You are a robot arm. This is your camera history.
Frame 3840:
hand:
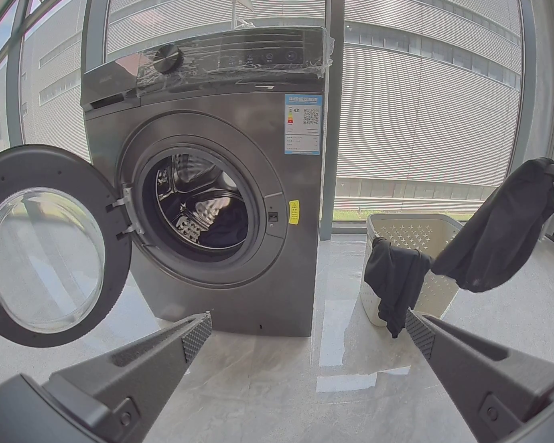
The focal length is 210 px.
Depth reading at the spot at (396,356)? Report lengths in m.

Approximately 0.539 m.

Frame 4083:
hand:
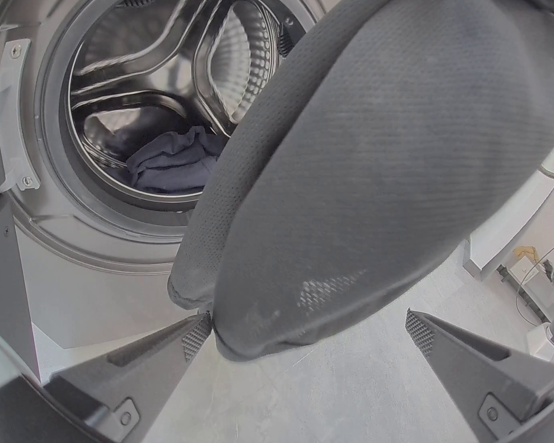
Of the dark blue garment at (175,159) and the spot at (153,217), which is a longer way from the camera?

The dark blue garment at (175,159).

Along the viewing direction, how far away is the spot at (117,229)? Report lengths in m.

Approximately 0.218 m.

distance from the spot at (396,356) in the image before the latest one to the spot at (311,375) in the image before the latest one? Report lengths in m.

Approximately 0.282 m.

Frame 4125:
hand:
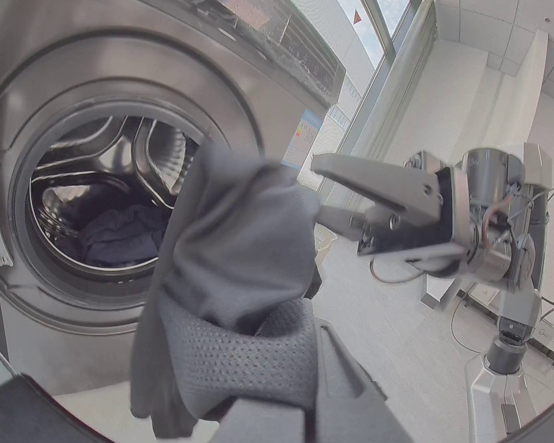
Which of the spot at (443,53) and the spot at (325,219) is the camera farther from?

The spot at (443,53).

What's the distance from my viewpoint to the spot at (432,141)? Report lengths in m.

Approximately 1.804 m.

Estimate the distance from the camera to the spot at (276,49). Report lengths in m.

Approximately 0.232 m.

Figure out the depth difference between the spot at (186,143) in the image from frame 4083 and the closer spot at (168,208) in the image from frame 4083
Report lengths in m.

Approximately 0.060 m.

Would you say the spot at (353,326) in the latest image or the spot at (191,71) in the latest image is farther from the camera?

The spot at (353,326) in the latest image.

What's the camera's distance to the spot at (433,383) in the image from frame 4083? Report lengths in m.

Approximately 0.486 m.

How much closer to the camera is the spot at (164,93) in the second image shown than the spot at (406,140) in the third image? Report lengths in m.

1.604 m.

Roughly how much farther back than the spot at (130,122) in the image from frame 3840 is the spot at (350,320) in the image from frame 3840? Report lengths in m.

Approximately 0.318 m.

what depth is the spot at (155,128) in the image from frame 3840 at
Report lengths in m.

Approximately 0.390 m.

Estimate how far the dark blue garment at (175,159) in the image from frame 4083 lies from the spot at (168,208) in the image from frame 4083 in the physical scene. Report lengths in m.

Approximately 0.113 m.

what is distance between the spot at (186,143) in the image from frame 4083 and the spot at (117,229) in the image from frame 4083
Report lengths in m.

Approximately 0.212 m.

